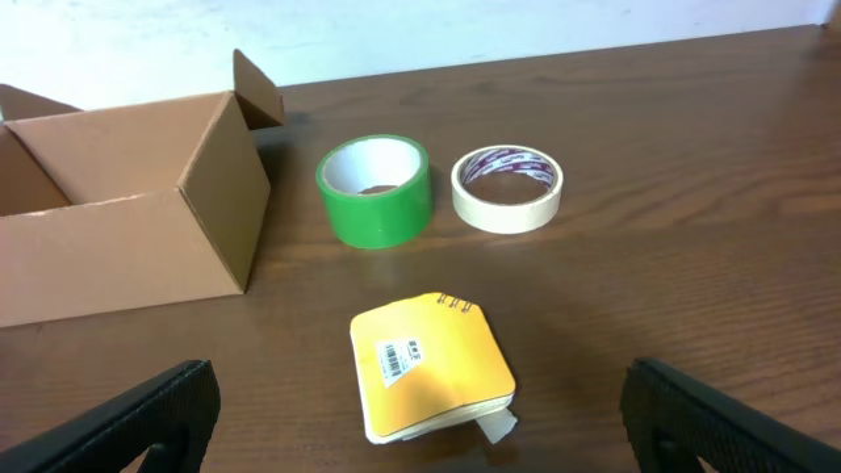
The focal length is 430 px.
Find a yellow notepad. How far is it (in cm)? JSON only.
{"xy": [427, 368], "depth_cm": 23.3}
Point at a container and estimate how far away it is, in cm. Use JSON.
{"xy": [132, 210], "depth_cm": 24.6}
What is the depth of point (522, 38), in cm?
56.2
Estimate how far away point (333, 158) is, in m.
0.350
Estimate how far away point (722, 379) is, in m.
0.230
